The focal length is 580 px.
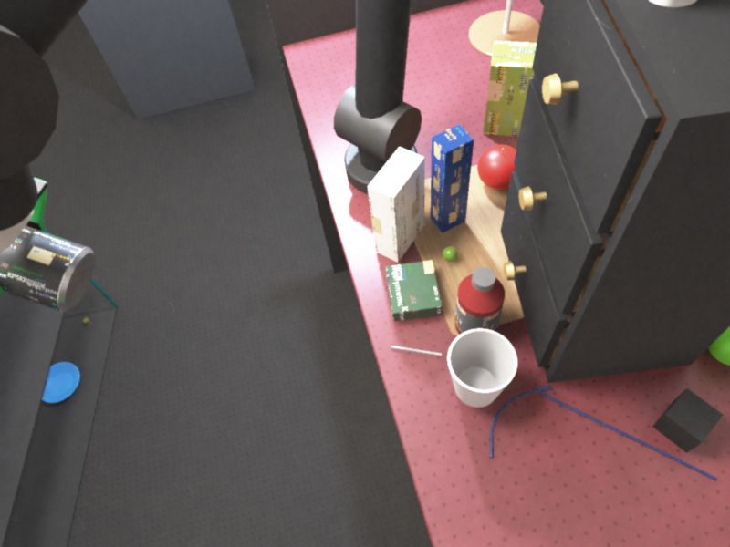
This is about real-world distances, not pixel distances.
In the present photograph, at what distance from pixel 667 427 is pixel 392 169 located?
0.502m

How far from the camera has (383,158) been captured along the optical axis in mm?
935

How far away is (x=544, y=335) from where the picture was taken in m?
0.768

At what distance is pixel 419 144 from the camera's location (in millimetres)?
1084

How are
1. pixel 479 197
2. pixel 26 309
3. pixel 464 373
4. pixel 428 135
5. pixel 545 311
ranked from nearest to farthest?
1. pixel 545 311
2. pixel 464 373
3. pixel 479 197
4. pixel 428 135
5. pixel 26 309

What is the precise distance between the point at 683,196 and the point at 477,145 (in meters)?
0.622

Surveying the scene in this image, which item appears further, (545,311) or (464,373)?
(464,373)

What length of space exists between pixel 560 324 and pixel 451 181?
10.96 inches

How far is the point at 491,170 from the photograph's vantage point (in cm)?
96.2

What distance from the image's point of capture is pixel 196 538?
164.7 cm

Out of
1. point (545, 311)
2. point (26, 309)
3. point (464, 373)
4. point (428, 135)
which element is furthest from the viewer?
point (26, 309)

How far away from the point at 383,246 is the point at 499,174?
0.227 metres

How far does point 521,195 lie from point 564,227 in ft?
0.242

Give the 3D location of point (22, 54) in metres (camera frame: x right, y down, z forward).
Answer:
(-0.205, -0.131, 0.349)

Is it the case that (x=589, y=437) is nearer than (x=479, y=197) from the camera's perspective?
Yes

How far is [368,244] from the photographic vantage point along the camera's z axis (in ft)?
3.202

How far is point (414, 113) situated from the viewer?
3.054ft

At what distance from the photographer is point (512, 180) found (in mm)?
828

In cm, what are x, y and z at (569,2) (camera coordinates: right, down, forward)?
(18.8, -24.9, 53.6)

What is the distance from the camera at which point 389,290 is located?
2.931 ft

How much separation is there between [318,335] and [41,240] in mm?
1433

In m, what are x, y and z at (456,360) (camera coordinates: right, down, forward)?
(0.126, 0.120, 0.801)
